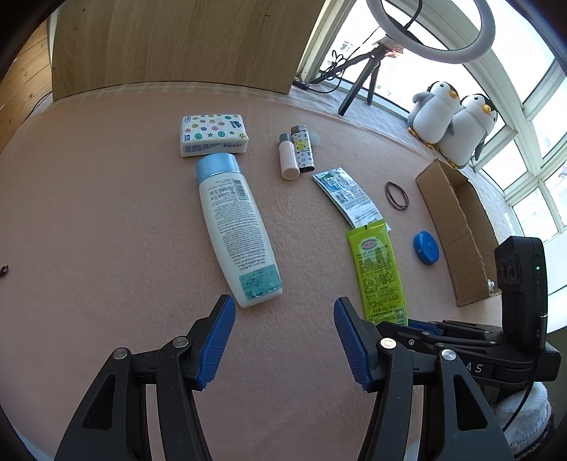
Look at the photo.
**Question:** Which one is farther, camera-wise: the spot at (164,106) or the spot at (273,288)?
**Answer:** spot at (164,106)

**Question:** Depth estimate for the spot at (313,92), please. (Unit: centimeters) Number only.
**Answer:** 39.8

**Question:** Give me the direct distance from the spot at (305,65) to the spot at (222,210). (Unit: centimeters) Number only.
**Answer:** 45.4

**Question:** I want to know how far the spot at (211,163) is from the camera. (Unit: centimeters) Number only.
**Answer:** 18.7

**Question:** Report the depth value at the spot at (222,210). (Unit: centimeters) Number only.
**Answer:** 17.2

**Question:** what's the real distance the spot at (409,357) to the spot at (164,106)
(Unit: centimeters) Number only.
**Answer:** 38.3

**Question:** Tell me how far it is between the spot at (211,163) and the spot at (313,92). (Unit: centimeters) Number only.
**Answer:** 35.8

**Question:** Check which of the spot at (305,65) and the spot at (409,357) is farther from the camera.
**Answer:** spot at (305,65)

